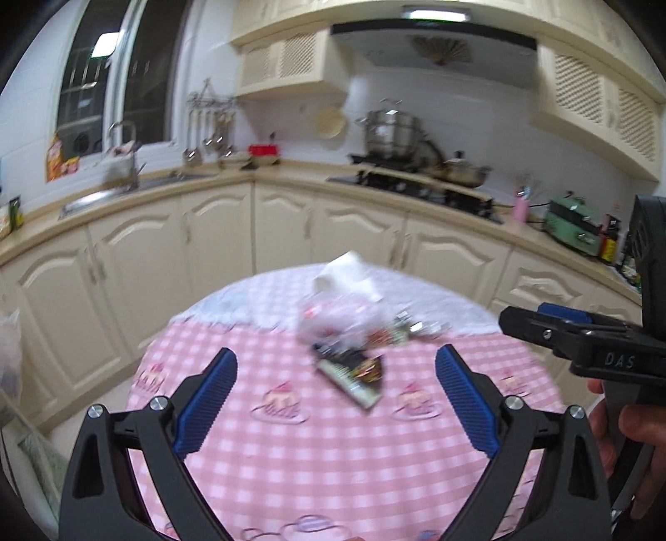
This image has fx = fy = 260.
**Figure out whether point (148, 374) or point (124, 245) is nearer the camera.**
Point (148, 374)

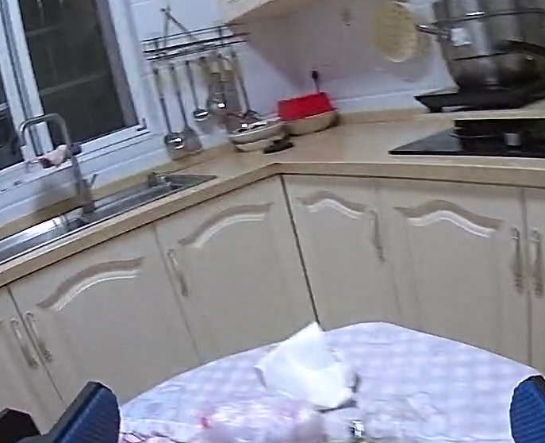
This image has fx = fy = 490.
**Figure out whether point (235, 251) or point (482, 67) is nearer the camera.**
Point (482, 67)

